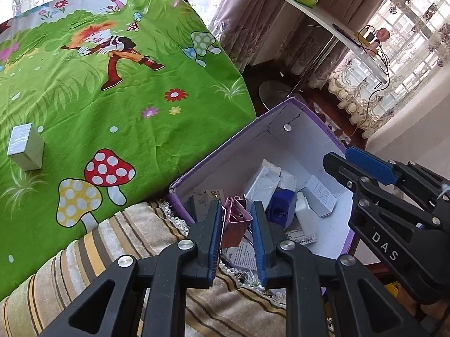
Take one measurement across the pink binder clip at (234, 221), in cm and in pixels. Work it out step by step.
Actual size ≈ 1.4 cm
Opposite edges: (224, 221), (249, 223)
Size in the image = √((249 − 224)² + (223 − 221)²) = 25 px
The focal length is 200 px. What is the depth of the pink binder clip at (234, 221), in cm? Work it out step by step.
Depth = focal length × actual size / size in the image = 200 × 1.4 / 25 = 11.2 cm
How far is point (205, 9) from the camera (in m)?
0.834
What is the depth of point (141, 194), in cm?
20.3
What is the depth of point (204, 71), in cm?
32.3
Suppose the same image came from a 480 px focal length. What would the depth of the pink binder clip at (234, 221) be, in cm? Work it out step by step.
Depth = focal length × actual size / size in the image = 480 × 1.4 / 25 = 26.9 cm
